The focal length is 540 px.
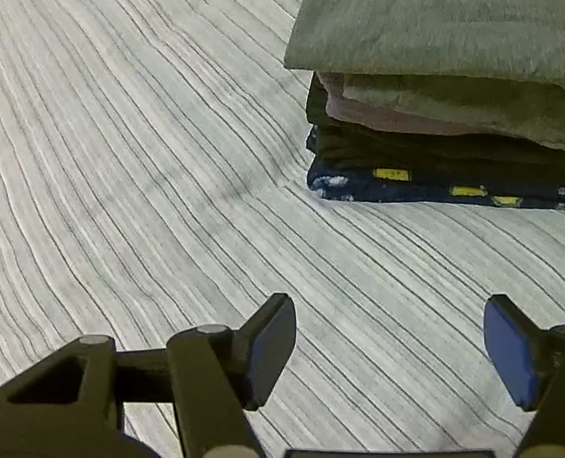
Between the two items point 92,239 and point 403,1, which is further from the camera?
point 92,239

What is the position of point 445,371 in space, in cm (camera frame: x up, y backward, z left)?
(-11.1, -39.2, -12.1)

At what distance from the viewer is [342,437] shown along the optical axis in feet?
1.270

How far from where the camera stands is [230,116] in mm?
550

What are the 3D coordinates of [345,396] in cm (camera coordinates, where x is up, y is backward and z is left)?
(-12.9, -40.1, -4.5)

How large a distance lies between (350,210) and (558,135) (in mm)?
190

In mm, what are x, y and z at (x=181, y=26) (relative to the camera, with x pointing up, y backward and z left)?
(248, -638, 135)

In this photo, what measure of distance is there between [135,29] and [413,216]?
0.440m

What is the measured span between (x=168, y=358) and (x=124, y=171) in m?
0.475

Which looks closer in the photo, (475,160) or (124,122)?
(475,160)

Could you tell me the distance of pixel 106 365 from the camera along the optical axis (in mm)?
93

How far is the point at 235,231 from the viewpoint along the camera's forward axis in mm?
487

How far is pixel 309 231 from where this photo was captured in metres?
0.472

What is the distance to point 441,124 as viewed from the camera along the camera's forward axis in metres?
0.399

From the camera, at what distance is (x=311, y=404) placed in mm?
404

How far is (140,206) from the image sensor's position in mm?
519

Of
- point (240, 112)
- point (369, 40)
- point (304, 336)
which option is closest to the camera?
point (369, 40)

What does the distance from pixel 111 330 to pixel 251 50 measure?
338mm

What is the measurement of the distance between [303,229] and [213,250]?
8.4cm

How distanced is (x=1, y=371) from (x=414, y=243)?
41.1 cm

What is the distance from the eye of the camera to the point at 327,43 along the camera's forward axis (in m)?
0.343

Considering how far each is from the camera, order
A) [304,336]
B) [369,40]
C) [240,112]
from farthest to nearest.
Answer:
[240,112], [304,336], [369,40]
